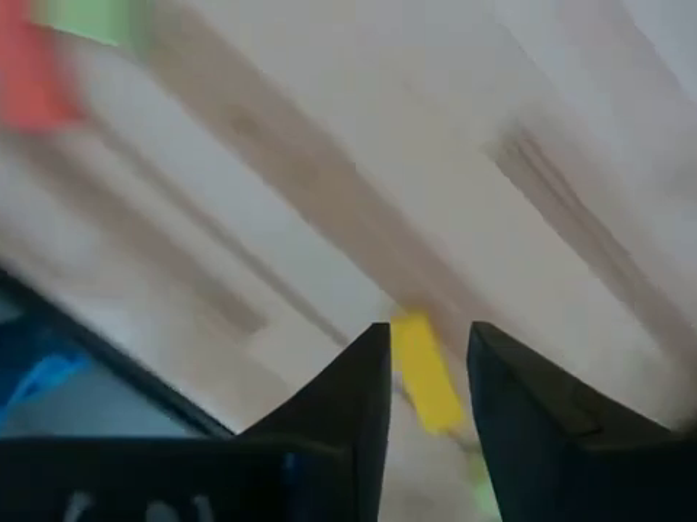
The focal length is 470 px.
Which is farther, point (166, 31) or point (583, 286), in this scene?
point (583, 286)

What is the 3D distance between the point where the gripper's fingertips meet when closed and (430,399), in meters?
0.18

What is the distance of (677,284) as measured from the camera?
0.825 feet

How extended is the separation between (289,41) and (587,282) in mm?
199

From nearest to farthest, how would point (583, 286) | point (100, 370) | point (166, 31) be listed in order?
point (166, 31) → point (583, 286) → point (100, 370)

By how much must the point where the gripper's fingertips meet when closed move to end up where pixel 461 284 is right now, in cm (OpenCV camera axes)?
(4.4, -0.6, 15.2)

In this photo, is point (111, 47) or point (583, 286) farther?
point (583, 286)

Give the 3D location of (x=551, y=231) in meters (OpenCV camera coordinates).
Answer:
(0.108, -0.016, 0.245)

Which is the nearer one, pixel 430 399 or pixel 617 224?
pixel 617 224

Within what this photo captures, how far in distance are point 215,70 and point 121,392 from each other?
0.20 m

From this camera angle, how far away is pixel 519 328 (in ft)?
0.88

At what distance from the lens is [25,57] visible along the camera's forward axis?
0.743 feet

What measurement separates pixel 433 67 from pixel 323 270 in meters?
0.12

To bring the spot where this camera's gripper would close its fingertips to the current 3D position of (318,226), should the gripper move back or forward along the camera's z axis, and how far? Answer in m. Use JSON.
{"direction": "forward", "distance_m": 0.145}

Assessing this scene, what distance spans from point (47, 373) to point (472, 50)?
297mm

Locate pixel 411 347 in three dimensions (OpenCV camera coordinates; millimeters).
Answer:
(36, 49, 263)

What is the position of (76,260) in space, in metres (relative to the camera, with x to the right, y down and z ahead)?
(-0.148, 0.000, 0.268)

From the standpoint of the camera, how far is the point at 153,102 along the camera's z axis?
0.771 feet

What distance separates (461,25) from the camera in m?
0.21

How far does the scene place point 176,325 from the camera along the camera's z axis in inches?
11.01

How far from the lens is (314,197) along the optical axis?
9.73 inches

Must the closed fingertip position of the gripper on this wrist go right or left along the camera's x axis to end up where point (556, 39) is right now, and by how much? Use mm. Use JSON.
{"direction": "right", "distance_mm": 78}

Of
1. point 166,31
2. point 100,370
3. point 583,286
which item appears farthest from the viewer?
point 100,370

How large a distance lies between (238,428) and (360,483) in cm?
26.0

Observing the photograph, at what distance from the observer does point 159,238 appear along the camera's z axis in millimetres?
261

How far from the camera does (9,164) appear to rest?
0.25m

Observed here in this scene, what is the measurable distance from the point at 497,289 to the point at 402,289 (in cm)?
5.3
